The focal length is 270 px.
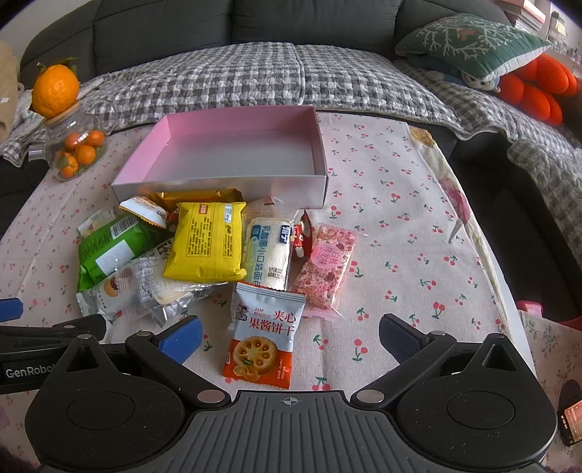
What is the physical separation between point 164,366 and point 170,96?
20.54 inches

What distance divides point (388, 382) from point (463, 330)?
0.201 meters

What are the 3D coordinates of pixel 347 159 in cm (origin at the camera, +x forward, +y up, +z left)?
(36.8, 13.0, -8.0)

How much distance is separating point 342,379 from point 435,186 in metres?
0.294

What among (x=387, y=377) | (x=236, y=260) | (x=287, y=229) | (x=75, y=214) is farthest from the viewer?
(x=75, y=214)

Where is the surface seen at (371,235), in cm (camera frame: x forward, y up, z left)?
(27.7, 1.6, -8.3)

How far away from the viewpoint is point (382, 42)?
0.689 m

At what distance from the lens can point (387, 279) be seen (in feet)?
0.800

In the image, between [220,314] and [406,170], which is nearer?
[220,314]

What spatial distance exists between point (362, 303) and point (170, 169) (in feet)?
1.024

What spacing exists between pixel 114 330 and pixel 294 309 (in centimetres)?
17.2

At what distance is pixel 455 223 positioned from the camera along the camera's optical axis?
0.293 meters

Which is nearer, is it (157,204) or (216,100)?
(157,204)

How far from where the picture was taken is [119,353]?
7.4 centimetres

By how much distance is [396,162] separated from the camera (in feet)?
1.193

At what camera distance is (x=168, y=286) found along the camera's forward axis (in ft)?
0.633

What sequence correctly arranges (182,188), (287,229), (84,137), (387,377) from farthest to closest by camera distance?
(84,137)
(182,188)
(287,229)
(387,377)

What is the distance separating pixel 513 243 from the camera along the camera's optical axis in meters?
0.433

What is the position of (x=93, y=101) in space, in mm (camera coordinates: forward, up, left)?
(447, 361, 478)

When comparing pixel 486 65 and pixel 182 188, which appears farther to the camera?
pixel 486 65

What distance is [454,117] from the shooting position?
0.446m

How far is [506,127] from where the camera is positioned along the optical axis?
42.2 centimetres

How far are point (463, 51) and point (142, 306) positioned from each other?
828mm
